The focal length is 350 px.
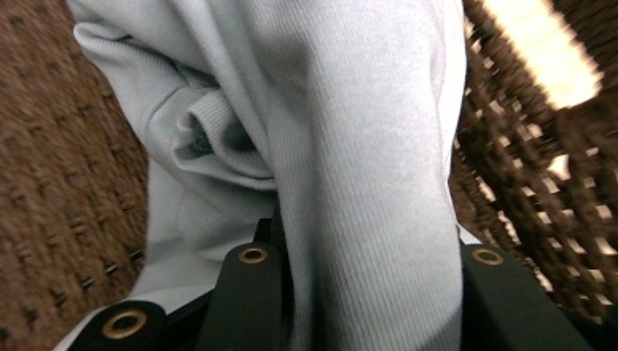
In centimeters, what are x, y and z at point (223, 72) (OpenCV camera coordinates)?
(-2.1, -2.6, 8.7)

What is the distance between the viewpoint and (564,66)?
0.212 m

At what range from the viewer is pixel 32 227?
148 millimetres

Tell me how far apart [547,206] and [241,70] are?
13.8 centimetres

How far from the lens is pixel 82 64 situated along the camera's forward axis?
0.535 feet

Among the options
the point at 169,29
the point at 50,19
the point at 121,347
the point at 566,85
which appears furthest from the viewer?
the point at 566,85

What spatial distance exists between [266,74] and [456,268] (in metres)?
0.059

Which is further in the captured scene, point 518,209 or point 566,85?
point 566,85

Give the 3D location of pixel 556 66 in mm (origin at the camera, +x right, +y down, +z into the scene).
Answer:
(155, -68, 211)

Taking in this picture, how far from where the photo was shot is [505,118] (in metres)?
0.145

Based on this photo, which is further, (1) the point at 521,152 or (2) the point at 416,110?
(1) the point at 521,152

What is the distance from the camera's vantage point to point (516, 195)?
0.157 metres

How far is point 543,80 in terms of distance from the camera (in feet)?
0.683

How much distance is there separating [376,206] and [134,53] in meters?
0.088

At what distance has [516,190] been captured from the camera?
15.6cm

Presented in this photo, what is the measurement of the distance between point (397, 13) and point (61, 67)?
16.2cm

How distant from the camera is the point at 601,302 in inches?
5.43

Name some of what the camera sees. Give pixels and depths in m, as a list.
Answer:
- pale grey cloth [363, 147]: 0.063 m
